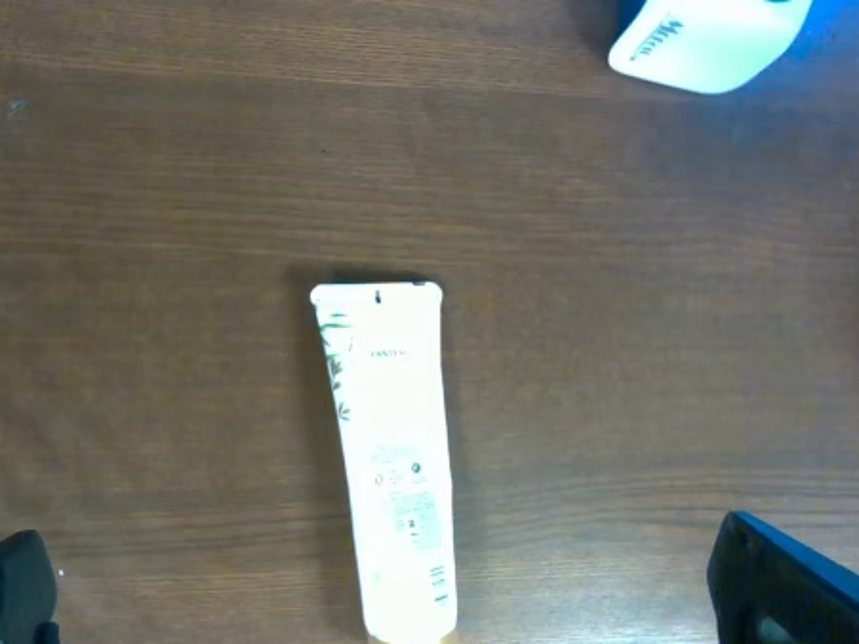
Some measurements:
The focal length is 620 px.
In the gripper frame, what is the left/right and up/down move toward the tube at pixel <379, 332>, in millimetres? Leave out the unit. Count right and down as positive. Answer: (7, 70)
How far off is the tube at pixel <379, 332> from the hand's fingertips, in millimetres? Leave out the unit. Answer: 245
